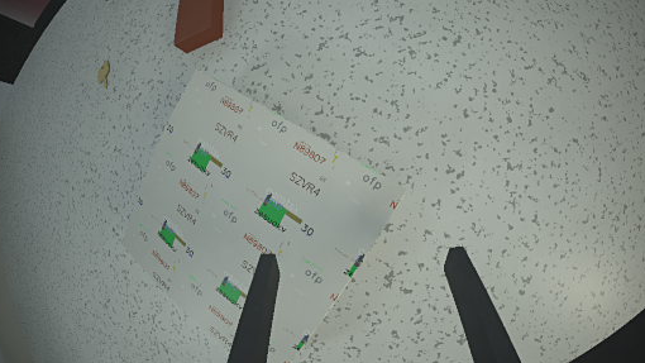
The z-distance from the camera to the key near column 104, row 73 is 0.28 m.
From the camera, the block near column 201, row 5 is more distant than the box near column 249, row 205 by 0.05 m.
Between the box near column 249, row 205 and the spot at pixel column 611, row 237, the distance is 0.29 m.
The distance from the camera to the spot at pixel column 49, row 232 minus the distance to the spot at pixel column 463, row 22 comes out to 0.14 m.
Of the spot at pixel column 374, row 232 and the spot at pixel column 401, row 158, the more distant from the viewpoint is the spot at pixel column 401, row 158.
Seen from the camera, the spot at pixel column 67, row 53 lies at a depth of 0.33 m.
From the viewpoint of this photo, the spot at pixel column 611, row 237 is 0.14 m away.
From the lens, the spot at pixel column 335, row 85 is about 0.21 m away.
